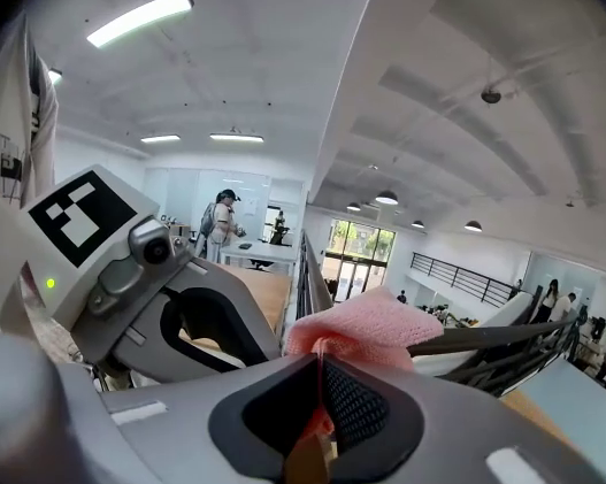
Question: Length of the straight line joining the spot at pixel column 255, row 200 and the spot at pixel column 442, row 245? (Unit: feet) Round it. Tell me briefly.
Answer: Best guess: 25 feet.

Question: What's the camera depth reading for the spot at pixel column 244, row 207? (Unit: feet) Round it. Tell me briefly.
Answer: I'd say 16 feet.

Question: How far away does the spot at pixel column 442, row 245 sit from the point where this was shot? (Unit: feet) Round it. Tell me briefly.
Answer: The camera is 20 feet from the spot at pixel column 442, row 245.

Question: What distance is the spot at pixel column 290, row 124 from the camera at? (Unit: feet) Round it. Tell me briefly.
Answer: I'd say 13 feet.

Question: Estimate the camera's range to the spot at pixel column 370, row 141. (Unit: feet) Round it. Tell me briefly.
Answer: The depth is 13 feet.

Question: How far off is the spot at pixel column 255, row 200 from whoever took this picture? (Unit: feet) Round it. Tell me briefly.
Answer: Maybe 16 feet.

